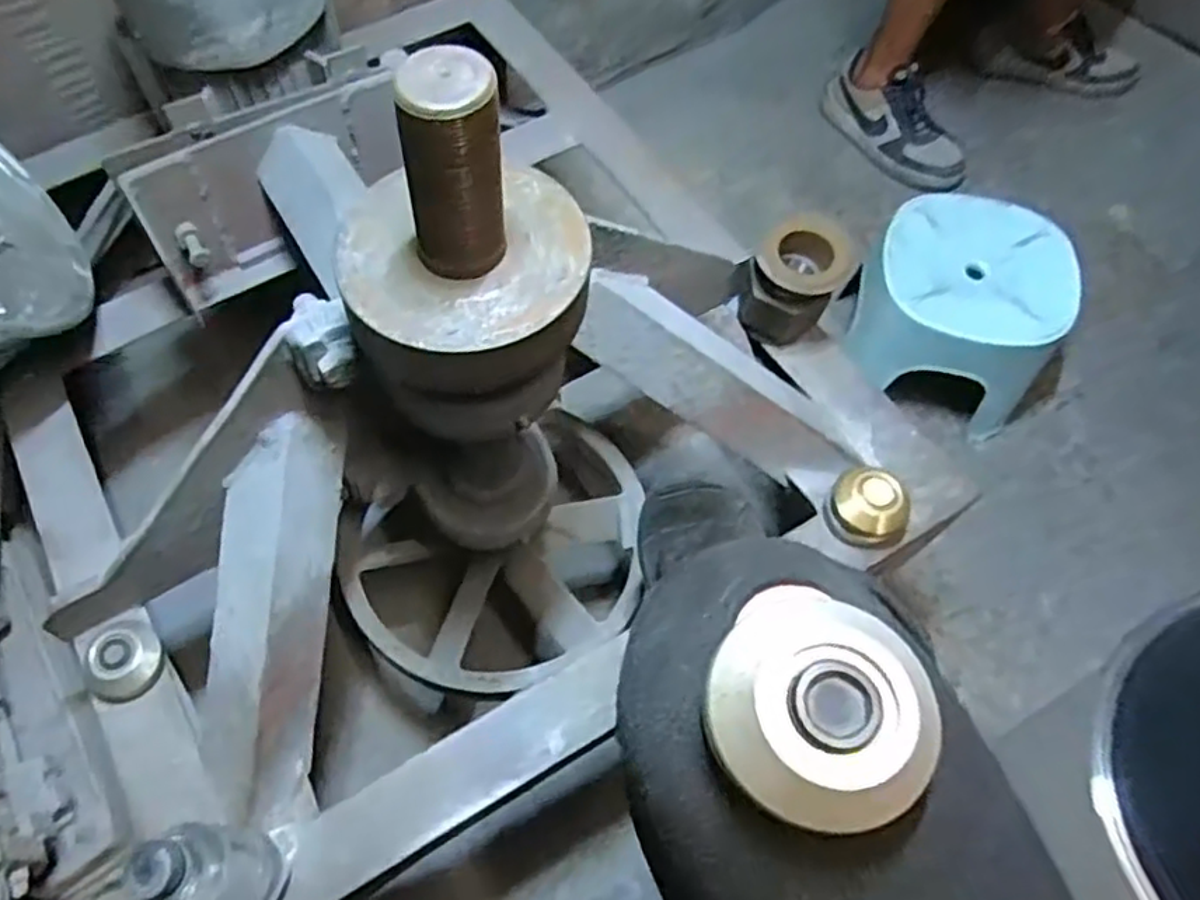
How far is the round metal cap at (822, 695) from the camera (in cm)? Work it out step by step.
Opposite edges: (819, 590), (821, 834)
Real size ≈ 7.0 cm
Size in pixels = √((821 - 819)² + (834 - 590)²) = 244 px
Focal length ≈ 810 px
Distance from the camera = focal length × real size / size in pixels = 810 × 7.0 / 244 = 23.2 cm
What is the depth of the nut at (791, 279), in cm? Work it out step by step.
Opposite edges: (837, 222), (748, 330)
Real size ≈ 13.5 cm
Size in pixels = √((837 - 748)² + (330 - 222)²) = 140 px
Distance from the camera = focal length × real size / size in pixels = 810 × 13.5 / 140 = 78.1 cm
